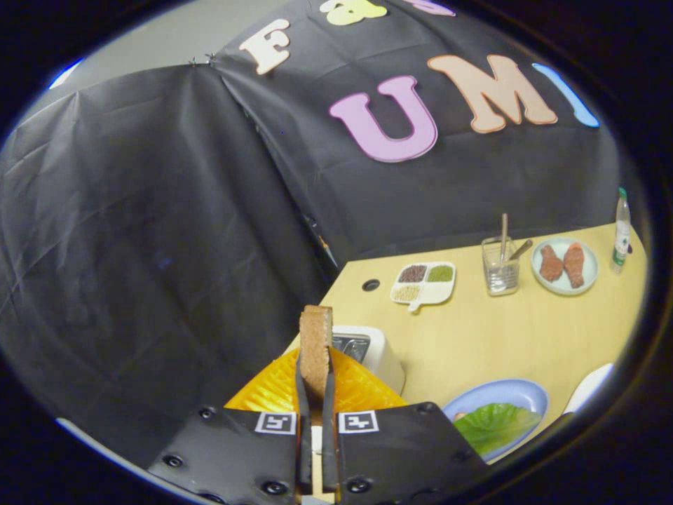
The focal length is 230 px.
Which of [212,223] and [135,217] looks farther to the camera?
[212,223]

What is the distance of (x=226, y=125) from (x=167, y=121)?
22.7 cm

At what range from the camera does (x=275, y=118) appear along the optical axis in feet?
2.29

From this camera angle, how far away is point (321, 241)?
3.042ft

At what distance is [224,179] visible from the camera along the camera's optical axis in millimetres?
626

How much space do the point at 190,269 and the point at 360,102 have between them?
767mm

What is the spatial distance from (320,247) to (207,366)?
2.127 feet

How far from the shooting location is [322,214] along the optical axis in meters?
0.86

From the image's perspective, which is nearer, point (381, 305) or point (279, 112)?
point (381, 305)

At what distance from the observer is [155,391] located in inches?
13.22

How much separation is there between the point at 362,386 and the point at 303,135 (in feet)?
2.83

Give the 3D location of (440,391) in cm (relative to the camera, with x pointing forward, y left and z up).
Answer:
(29.1, -18.3, -26.4)

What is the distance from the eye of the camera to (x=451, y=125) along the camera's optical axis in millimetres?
519

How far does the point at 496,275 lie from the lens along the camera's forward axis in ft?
1.33

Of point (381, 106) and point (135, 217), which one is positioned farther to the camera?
point (381, 106)

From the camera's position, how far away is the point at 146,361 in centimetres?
35.6

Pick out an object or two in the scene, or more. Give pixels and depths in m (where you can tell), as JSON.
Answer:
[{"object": "blue plate", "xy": [522, 393]}, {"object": "bottle", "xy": [622, 231]}, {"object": "white toaster", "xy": [369, 353], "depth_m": 0.252}, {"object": "orange ridged tray", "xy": [277, 389], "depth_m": 0.084}, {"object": "leafy greens", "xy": [498, 424]}, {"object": "wooden table", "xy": [494, 337], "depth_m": 0.331}]

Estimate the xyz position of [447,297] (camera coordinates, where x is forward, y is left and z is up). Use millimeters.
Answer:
(473, -255, -113)
